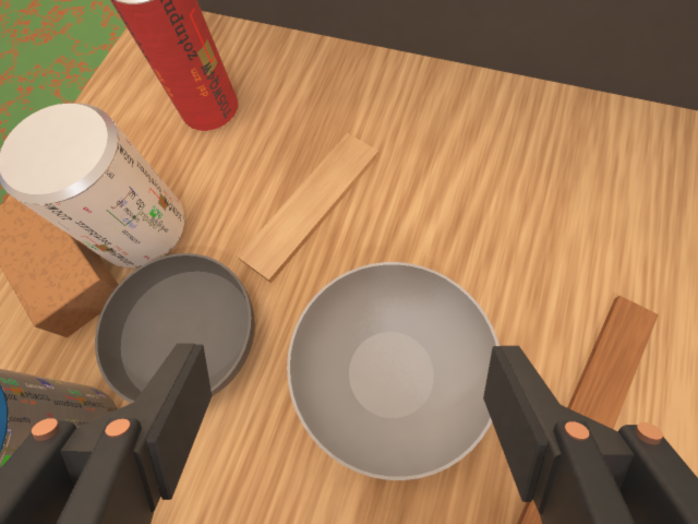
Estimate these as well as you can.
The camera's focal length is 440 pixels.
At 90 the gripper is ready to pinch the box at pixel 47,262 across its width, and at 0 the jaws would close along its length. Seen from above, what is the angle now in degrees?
49
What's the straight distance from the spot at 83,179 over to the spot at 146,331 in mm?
123
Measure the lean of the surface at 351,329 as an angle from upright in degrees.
50
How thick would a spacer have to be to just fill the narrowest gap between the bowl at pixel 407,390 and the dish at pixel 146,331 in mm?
38
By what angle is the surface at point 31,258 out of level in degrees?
0
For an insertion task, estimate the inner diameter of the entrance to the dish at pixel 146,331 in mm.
106
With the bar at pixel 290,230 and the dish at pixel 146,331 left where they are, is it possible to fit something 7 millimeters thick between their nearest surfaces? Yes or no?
yes
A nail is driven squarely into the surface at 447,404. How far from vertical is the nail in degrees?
41
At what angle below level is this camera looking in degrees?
68
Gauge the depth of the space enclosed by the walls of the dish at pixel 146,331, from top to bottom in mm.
23
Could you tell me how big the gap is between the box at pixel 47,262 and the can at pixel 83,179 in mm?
3
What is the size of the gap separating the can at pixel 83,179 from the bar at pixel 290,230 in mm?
53
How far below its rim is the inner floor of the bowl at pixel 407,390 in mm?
50
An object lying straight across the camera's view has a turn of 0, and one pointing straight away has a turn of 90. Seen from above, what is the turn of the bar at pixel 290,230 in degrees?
53
